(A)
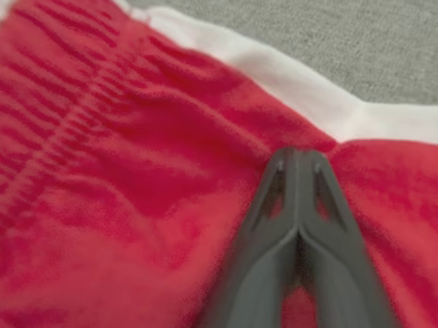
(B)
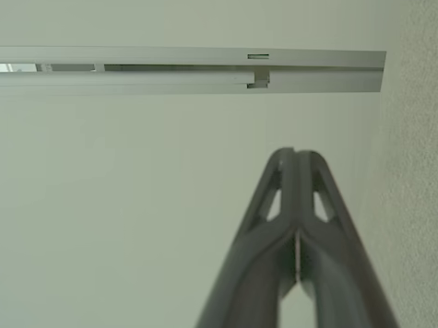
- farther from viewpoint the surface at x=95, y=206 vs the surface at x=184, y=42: the surface at x=95, y=206
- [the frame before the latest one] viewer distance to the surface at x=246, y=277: 0.07 metres
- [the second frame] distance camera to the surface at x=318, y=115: 0.58 metres
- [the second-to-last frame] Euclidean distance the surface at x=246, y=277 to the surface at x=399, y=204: 0.04 metres
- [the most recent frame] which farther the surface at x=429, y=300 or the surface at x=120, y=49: the surface at x=120, y=49
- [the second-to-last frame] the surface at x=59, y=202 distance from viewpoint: 0.10 metres
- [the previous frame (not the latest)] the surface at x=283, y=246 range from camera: 0.08 metres
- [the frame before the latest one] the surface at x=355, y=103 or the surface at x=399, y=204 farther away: the surface at x=355, y=103
